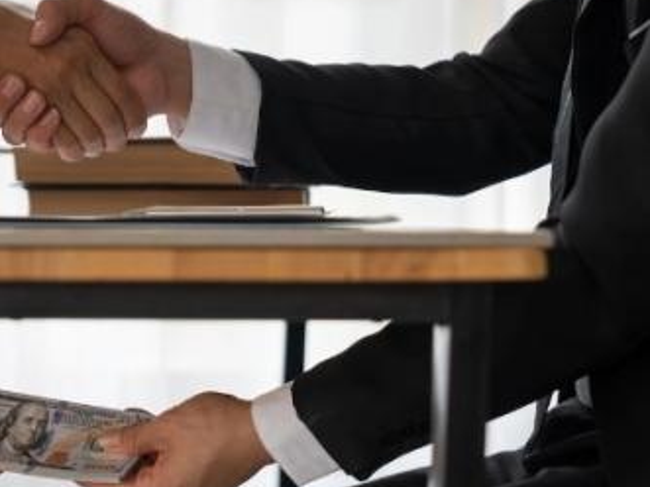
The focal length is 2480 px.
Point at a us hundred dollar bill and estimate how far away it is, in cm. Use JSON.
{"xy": [38, 436], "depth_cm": 160.4}
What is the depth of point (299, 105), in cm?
197.4
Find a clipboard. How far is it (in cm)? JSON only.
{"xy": [142, 216], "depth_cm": 144.3}
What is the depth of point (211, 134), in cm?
197.5
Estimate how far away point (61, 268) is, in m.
1.239
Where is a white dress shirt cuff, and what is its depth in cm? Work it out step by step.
Pixel: (220, 107)
Edge pixels: (218, 48), (224, 160)
Apparent size = sqrt((224 - 218)**2 + (160 - 48)**2) = 112 px
True size ~ 8.9 cm
Distance from the camera = focal length * true size / apparent size = 2480 * 8.9 / 112 = 197.1 cm
